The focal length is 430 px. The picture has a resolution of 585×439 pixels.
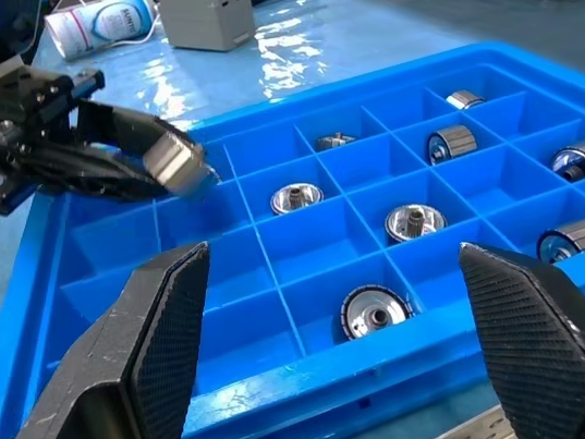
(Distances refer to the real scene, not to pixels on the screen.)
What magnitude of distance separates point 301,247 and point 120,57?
1.812 ft

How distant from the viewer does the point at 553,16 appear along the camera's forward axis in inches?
19.76

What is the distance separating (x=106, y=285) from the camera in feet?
0.72

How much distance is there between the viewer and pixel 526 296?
7.7 cm

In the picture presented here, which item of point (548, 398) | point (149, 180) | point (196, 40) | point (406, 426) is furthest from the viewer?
point (196, 40)

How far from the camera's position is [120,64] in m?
0.62

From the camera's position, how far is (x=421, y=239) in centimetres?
20.7

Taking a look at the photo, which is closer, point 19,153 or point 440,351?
point 440,351

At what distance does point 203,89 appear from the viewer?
0.49 metres

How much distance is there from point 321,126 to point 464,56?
0.12 m

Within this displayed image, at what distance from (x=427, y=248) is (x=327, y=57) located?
36.9 centimetres

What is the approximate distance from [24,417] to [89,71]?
0.19 meters

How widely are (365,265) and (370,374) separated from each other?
0.06m

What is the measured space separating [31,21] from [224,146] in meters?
0.13

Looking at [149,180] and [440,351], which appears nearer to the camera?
[440,351]

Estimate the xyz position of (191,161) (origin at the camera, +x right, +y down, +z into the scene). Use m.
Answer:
(-0.051, -0.029, 0.216)

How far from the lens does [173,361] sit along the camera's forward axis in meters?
0.07

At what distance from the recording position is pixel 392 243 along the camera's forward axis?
0.789ft

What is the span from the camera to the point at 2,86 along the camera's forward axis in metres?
0.21

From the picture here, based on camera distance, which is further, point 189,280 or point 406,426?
point 406,426

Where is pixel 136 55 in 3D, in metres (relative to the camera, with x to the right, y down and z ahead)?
(-0.237, -0.250, 0.647)

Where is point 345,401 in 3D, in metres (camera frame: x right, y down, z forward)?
(0.019, 0.063, 0.150)

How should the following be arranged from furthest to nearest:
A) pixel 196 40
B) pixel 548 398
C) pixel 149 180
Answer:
pixel 196 40
pixel 149 180
pixel 548 398
